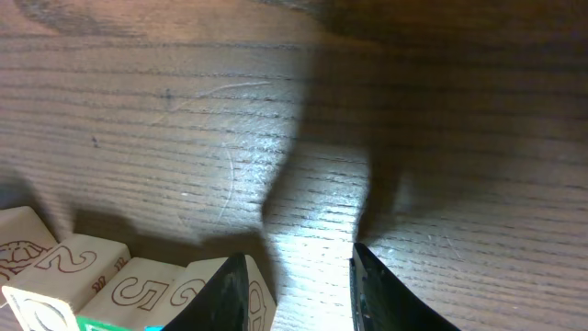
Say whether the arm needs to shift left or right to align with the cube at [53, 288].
Left

